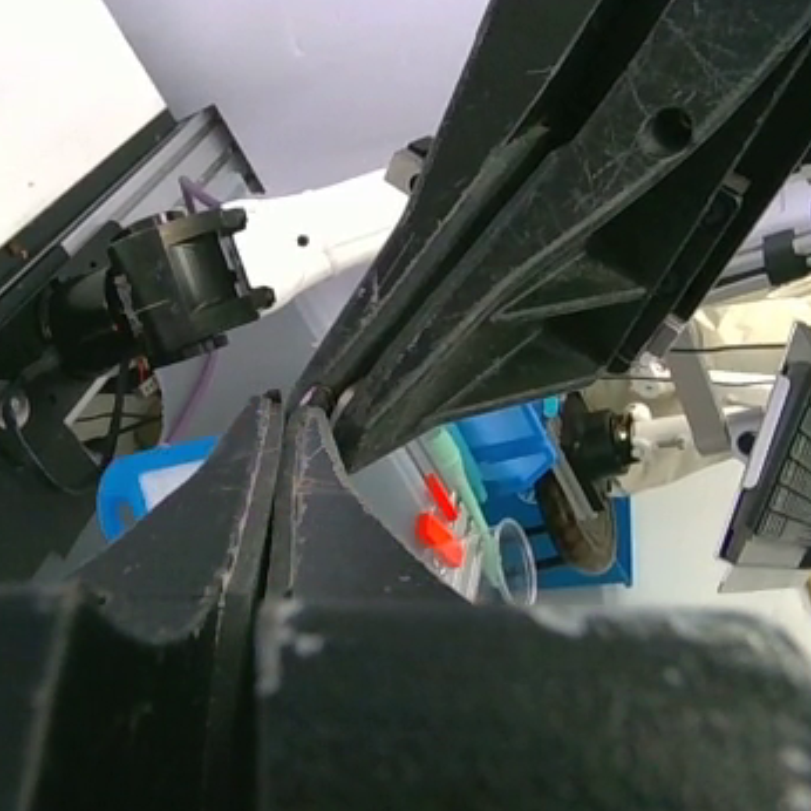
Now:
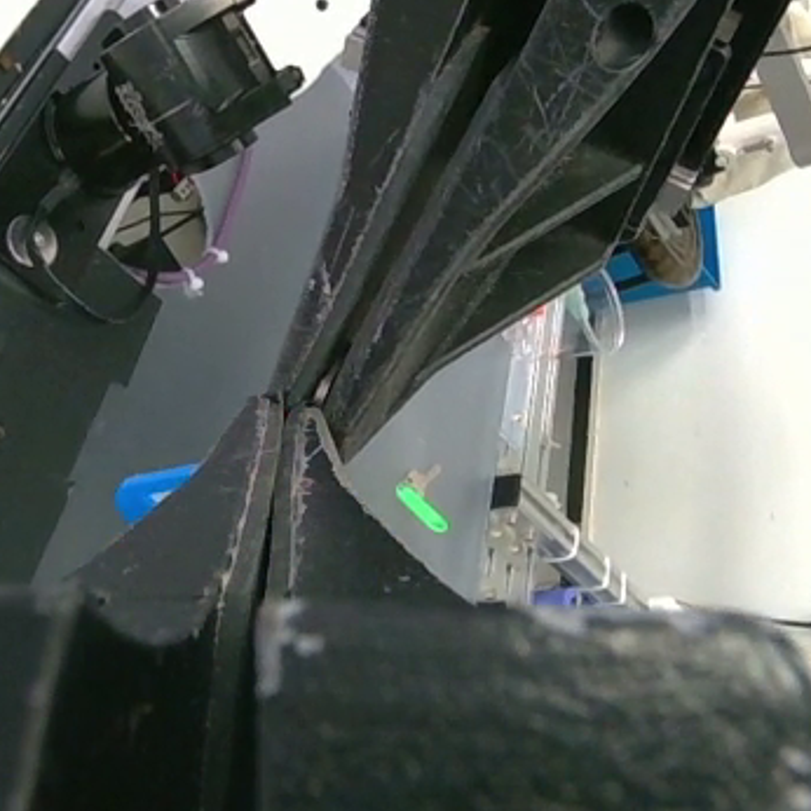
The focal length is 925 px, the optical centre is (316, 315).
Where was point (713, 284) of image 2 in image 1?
[625, 580]
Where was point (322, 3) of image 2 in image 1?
[303, 239]
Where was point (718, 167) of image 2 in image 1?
[634, 458]
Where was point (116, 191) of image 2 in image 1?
[90, 374]
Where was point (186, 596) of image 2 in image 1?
on the gripper
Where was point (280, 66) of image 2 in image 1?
[255, 286]
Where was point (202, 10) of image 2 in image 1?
[201, 225]
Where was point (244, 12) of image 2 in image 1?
[234, 236]
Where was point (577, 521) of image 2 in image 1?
out of view
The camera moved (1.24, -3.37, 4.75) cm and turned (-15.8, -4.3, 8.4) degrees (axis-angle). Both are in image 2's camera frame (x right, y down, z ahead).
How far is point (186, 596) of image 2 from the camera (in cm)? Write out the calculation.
Same point in image 1: it moves with the camera, so can't triangulate
Depth by eye ≈ 7.5 cm
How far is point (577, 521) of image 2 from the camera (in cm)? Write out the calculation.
Same point in image 1: out of view, so can't triangulate
Depth by eye ≈ 258.1 cm
